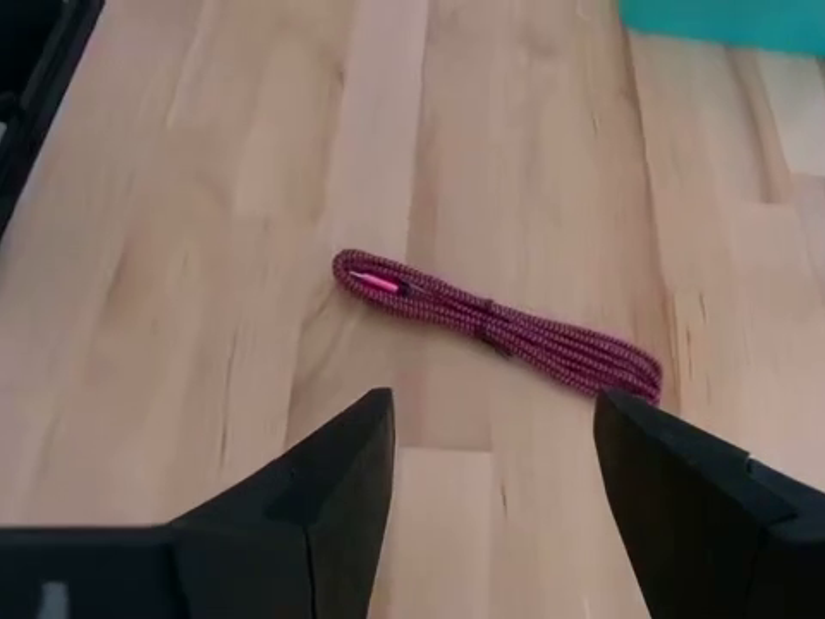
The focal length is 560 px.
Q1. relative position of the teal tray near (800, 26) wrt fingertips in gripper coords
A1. Right 0.223 metres / up 0.107 metres / forward 0.319 metres.

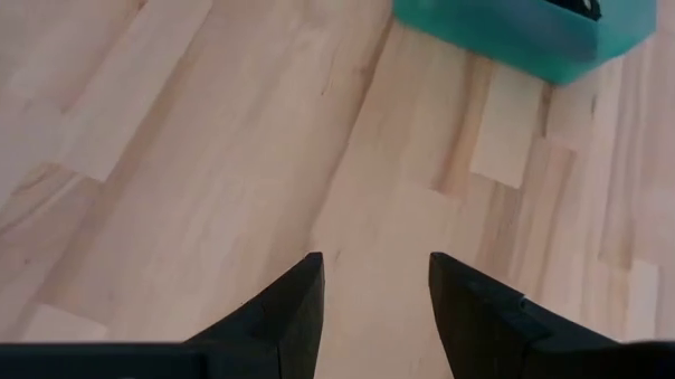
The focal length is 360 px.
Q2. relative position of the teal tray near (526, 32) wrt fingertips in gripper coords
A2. Right 0.123 metres / up 0.082 metres / forward 0.203 metres.

